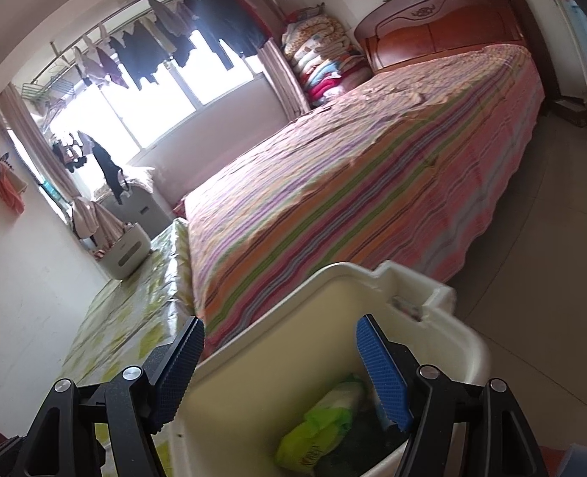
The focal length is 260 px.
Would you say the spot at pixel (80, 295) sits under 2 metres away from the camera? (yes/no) Yes.
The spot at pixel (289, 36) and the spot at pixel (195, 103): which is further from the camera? The spot at pixel (195, 103).
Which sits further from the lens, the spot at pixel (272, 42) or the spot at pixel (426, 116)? The spot at pixel (272, 42).
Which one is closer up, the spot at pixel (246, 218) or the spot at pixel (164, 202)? The spot at pixel (246, 218).
